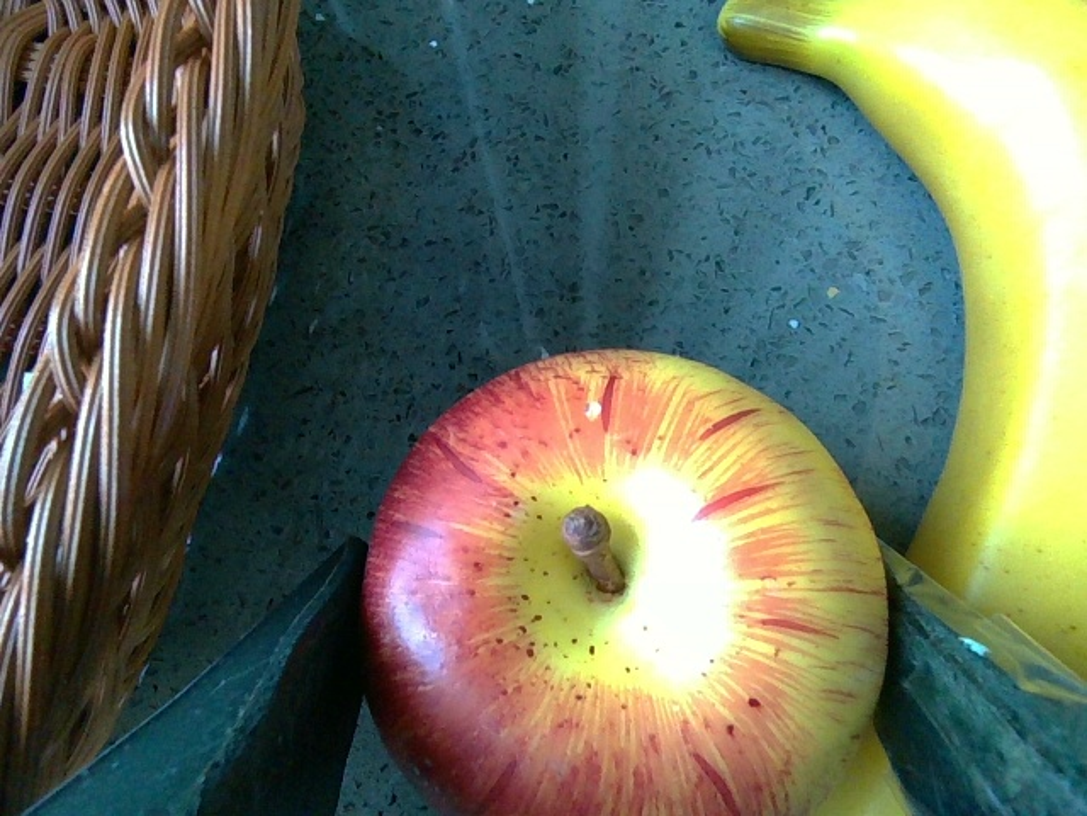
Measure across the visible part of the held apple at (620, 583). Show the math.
Actual size ≈ 6.2 cm
Opposite edges: (366, 583), (884, 583)
Size in pixels = 884 - 366 = 518 px
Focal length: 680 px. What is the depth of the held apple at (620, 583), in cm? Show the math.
Depth = focal length * actual size / size in pixels = 680 * 6.2 / 518 = 8.1 cm
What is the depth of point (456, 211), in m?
0.164
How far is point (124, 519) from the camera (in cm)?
7.8
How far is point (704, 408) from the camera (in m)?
0.085
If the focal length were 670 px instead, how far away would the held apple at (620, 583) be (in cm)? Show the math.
Depth = focal length * actual size / size in pixels = 670 * 6.2 / 518 = 8.0 cm
